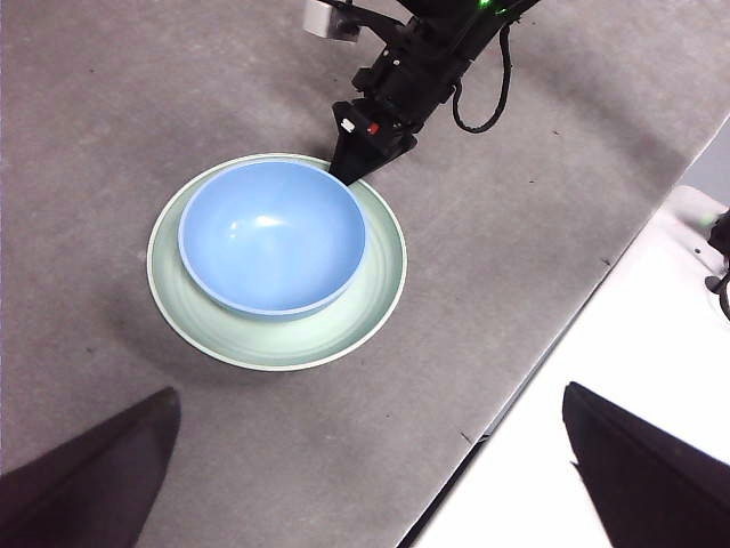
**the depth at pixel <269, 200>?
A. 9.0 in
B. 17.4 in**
B. 17.4 in

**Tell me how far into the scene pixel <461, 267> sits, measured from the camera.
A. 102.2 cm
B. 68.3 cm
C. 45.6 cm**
C. 45.6 cm

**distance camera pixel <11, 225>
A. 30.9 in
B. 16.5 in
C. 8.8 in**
B. 16.5 in

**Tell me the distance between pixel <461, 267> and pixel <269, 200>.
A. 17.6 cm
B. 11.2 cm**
A. 17.6 cm

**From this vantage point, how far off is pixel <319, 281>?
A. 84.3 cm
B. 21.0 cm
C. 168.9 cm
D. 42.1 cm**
D. 42.1 cm

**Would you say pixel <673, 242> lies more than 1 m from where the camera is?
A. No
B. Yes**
A. No

